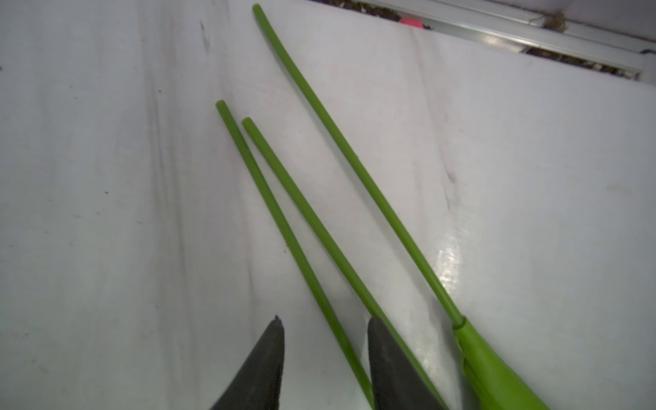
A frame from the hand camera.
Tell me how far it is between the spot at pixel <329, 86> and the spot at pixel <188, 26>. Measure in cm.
8.4 centimetres
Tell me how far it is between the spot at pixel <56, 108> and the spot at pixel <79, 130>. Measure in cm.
1.8 centimetres
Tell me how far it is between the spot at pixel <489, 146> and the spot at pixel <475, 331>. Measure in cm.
8.0 centimetres
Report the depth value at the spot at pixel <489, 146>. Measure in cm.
11.2 centimetres
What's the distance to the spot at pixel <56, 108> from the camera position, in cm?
12.3 centimetres
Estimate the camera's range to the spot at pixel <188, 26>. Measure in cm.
12.4 centimetres
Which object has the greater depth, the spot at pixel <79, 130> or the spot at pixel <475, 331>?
the spot at pixel <79, 130>
